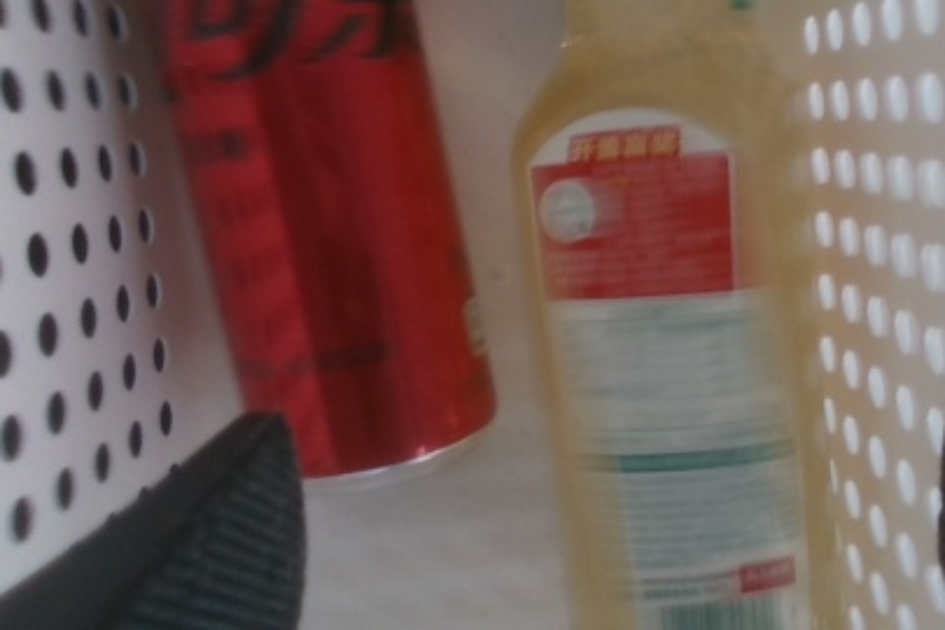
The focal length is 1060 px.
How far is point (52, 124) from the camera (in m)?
0.213
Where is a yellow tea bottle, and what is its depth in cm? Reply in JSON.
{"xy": [663, 257], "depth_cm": 20.3}
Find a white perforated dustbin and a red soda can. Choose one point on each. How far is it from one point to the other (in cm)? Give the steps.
White perforated dustbin: at (922, 117), depth ≈ 19.9 cm
Red soda can: at (292, 141), depth ≈ 21.6 cm
Offset across the image ≈ 12.3 cm
Depth offset = 21.6 - 19.9 = 1.7 cm
Total distance = √(offset across the image² + depth offset²) = √(12.3² + 1.7²) = 12.4 cm
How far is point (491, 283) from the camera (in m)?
0.269
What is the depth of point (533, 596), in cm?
27.3
